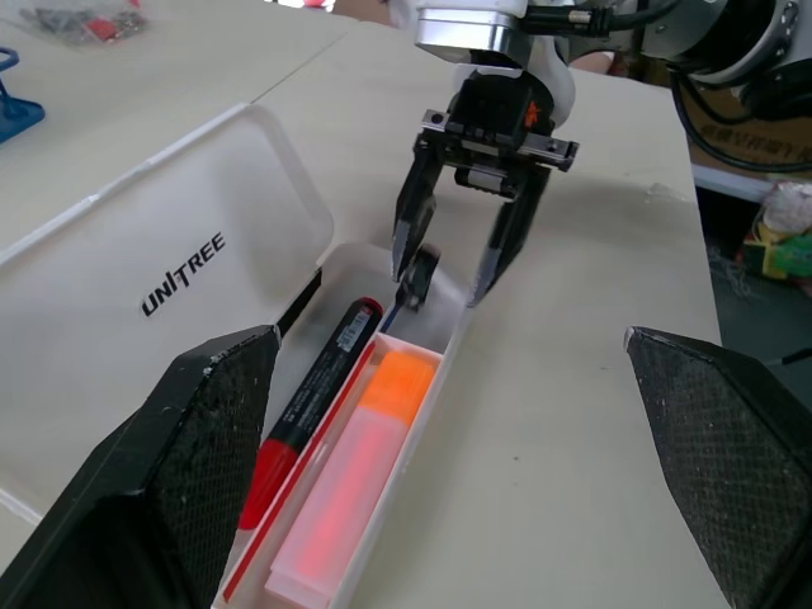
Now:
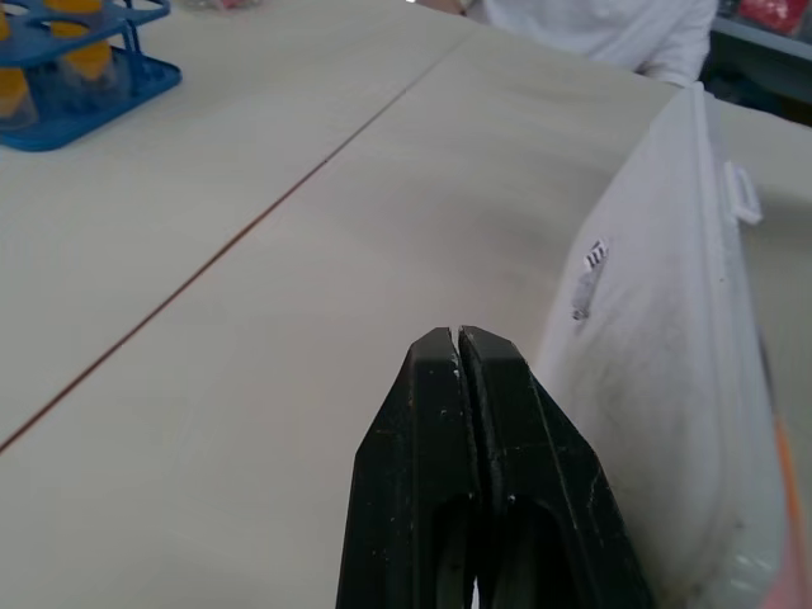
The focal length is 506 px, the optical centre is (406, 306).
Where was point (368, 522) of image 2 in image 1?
on the gripper
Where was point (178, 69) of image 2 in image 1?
[41, 106]
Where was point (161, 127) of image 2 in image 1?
[18, 161]
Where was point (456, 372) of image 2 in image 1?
on the gripper
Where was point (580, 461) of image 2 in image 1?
on the gripper
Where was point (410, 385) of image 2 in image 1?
on the gripper
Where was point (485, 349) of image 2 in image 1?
on the gripper
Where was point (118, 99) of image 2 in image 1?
out of view
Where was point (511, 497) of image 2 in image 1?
out of view
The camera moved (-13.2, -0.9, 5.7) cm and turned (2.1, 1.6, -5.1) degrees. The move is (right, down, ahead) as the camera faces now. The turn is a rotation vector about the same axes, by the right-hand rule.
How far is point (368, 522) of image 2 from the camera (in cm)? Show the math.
Same point in image 1: it moves with the camera, so can't triangulate
Estimated depth ≈ 5.7 cm
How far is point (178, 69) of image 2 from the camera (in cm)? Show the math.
Same point in image 1: (41, 106)
Lens distortion: small
With the camera's turn undone = (41, 106) rotated by (-2.1, -1.6, 5.1) degrees = (43, 91)
Disparity in x = 43 - 178 = -135 px
Pixels from centre = 43 - 406 = -363 px
Depth = (focal length × move right - pixels from centre × move ahead) / disparity = (506 × (-13.2) - (-363) × 5.7) / (-135) = (-6679.2 - (-2069.1)) / (-135) = -4610.1 / (-135) = 34.1 cm
